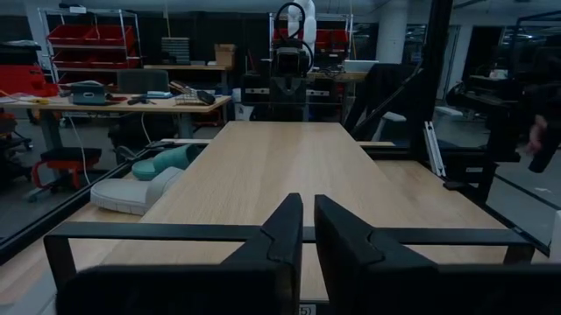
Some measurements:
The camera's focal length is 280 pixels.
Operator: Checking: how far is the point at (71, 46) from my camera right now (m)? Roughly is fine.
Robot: 4.00 metres
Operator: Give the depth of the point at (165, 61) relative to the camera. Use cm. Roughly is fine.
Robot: 470 centimetres
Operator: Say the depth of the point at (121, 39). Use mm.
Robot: 4161 millimetres
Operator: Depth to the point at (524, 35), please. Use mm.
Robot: 4249 millimetres
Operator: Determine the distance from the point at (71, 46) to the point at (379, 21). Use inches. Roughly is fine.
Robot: 177 inches
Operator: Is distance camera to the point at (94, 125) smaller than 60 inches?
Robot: no
